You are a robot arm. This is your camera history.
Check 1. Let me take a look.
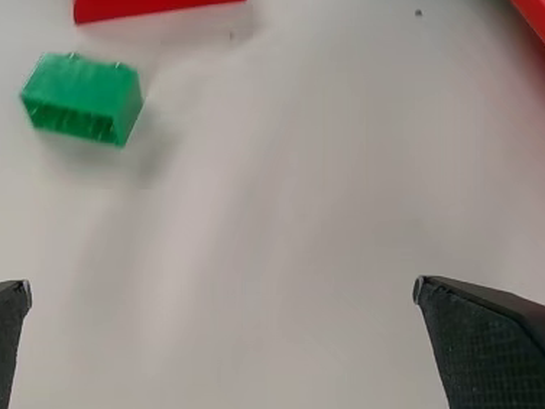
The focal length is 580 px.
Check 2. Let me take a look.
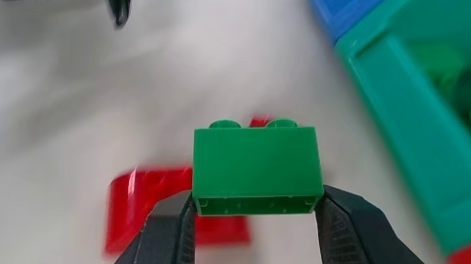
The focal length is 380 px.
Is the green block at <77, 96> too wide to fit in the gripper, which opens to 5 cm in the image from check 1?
Nope.
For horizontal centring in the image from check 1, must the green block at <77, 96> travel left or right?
right
